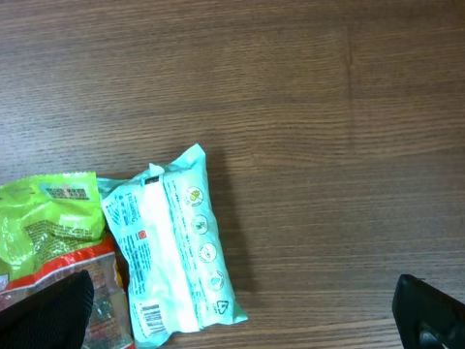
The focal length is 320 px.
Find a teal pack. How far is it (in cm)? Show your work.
Position in the image: (173, 246)
Edges: (125, 258), (218, 234)
Span in the image = √((218 − 125)² + (258 − 234)²) = 96 px
Real span ≈ 6.5 cm
Distance = focal length × real span / span in the image = 320 × 6.5 / 96 = 21.7 cm
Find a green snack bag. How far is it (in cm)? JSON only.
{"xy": [19, 237], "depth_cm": 22.6}
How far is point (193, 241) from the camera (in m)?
0.20
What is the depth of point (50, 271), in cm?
21.0
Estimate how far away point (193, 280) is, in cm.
20.4
